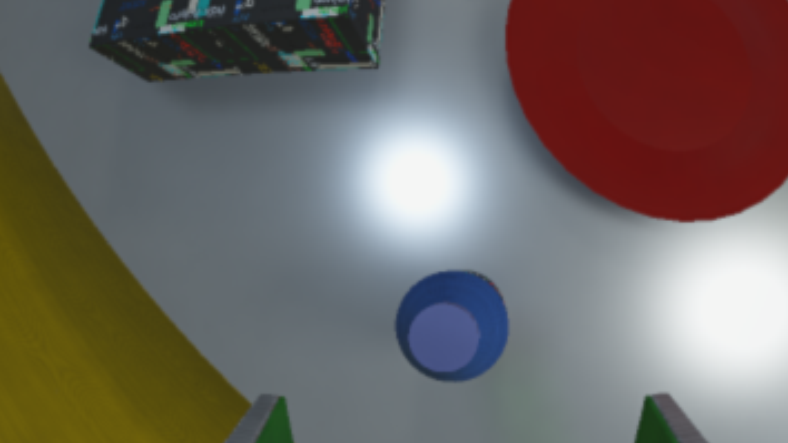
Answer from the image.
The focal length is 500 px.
Q: Tell me which is closer to the gripper: the bottle at (450, 326) or the plate at (662, 67).
A: bottle
Q: Distance the end effector must still advance to draw even with the spot at pixel (539, 92)? Answer in centimetres. Digits only.
A: 22.9
Q: Before grasping the spot at pixel (570, 79), should you move the gripper right? Yes or no?
A: yes
Q: What would it take, sideways and vertically, for the arm to point at the spot at pixel (539, 92)? Answer in centimetres. Digits only. Count right and down as positive.
A: (+5.7, -9.8)
Q: What's the depth of the spot at pixel (570, 79) in this frame? Answer in centimetres. Digits only.
A: 35.1
Q: camera image wise should i go up or down to be aiming at the spot at pixel (570, 79)
A: up
